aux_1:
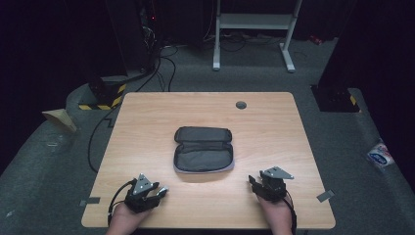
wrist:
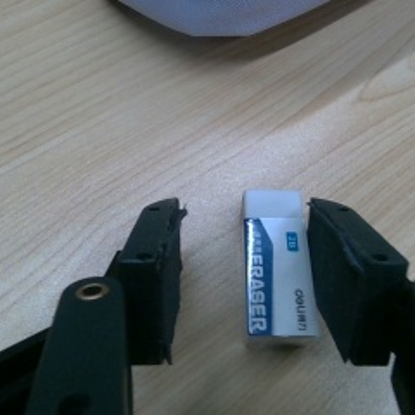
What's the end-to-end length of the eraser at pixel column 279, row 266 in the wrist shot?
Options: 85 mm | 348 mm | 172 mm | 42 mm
42 mm
